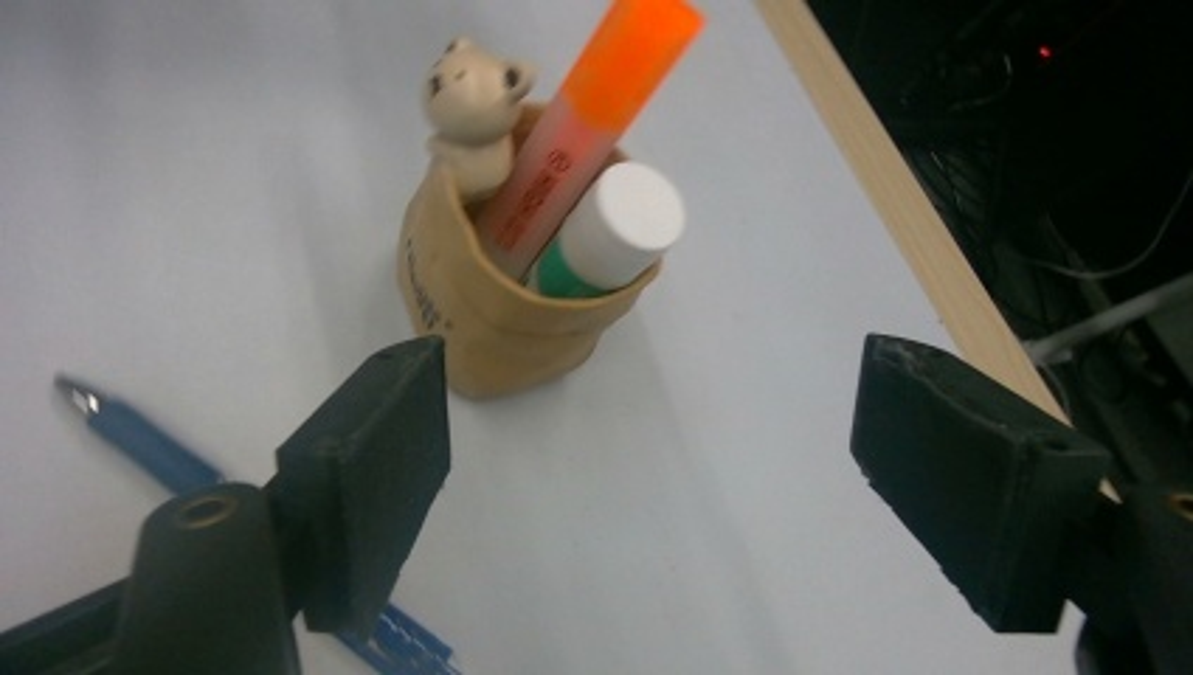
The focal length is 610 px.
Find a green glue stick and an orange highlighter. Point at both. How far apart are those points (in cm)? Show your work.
Green glue stick: pixel (623, 226), depth ≈ 15.1 cm
Orange highlighter: pixel (648, 29), depth ≈ 16.5 cm
Offset across the image ≈ 5.7 cm
Depth offset = 16.5 - 15.1 = 1.4 cm
Total distance = √(offset across the image² + depth offset²) = √(5.7² + 1.4²) = 5.9 cm
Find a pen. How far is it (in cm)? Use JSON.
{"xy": [412, 645], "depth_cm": 17.5}
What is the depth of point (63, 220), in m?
0.201
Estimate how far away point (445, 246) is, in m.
0.175
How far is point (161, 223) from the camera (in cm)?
21.3
